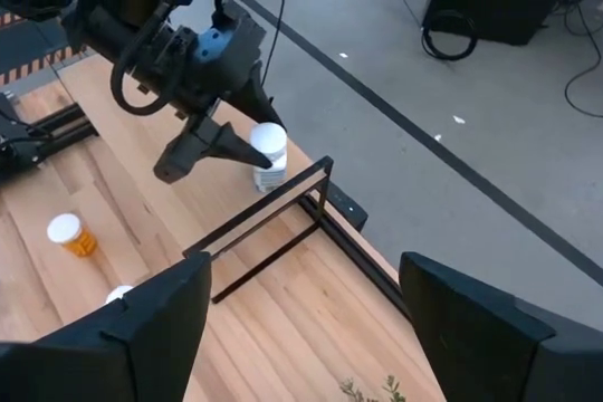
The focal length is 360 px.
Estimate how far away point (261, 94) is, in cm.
37.2
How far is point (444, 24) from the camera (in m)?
2.058
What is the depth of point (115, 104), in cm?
52.2
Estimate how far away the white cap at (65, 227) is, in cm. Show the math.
Real size ≈ 4.6 cm
Edge pixels: (47, 234), (80, 223)
Apparent size = sqrt((80 - 47)^2 + (234 - 223)^2) = 35 px
Depth = focal length * real size / apparent size = 360 * 4.6 / 35 = 47.3 cm
